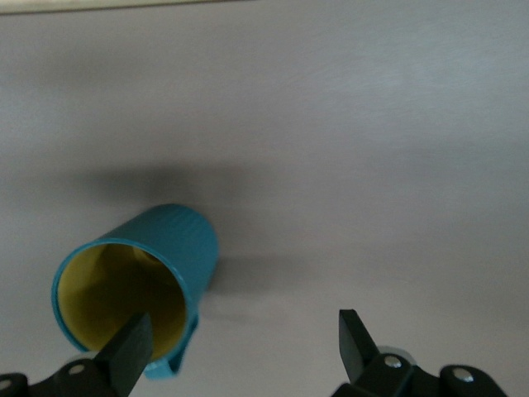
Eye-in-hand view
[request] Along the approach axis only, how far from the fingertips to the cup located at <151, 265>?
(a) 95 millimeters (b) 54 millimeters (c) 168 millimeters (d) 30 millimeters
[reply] (a) 95 millimeters
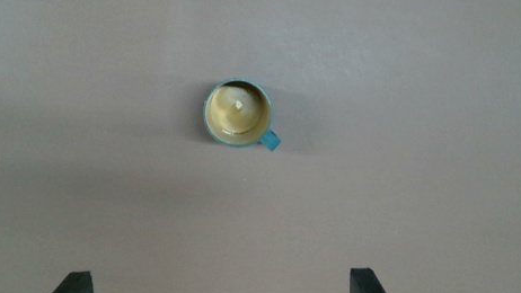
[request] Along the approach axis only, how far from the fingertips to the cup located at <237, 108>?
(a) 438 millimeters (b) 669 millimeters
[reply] (a) 438 millimeters
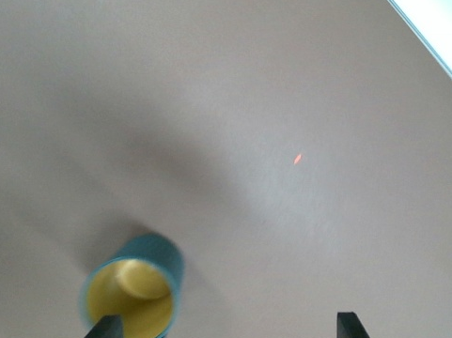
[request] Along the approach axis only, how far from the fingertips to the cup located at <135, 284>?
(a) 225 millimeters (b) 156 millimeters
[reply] (a) 225 millimeters
